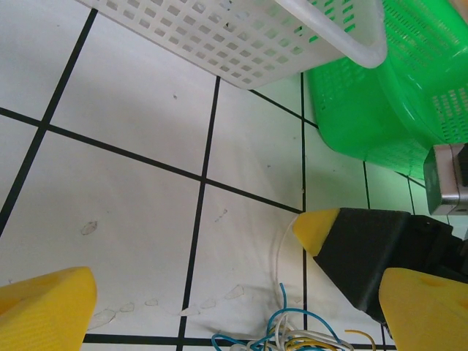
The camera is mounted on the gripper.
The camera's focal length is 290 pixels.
To line the hand up with the white basket located at (252, 43), how far left or right, and how far up or down? Give it in cm. Roughly is fine. Positive means right and up. Answer: (1, 7)
To line the hand up with the green basket located at (382, 116), how far left or right, and how far up or down? Give it in cm. Roughly is fine. Positive means right and up. Answer: (12, 1)
How much more forward travel do the fingers need to be level with the green basket located at (382, 116)? Give it in cm. Roughly is fine. Answer: 16
